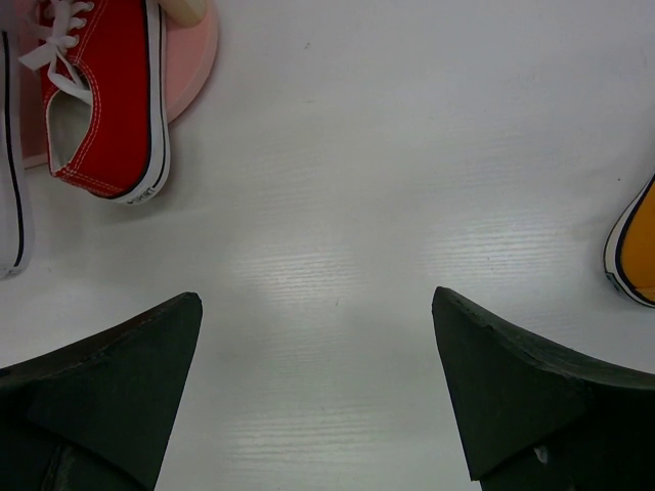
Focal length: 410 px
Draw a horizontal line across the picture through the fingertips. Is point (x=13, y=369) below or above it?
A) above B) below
B) below
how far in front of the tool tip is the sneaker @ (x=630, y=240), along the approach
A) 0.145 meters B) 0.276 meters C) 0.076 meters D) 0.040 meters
C) 0.076 meters
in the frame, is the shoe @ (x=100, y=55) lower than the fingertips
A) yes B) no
B) no
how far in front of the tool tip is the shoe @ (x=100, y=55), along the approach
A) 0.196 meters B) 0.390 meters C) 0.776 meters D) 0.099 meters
A) 0.196 meters
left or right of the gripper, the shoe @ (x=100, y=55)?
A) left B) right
A) left
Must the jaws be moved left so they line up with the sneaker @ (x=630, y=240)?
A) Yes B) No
B) No
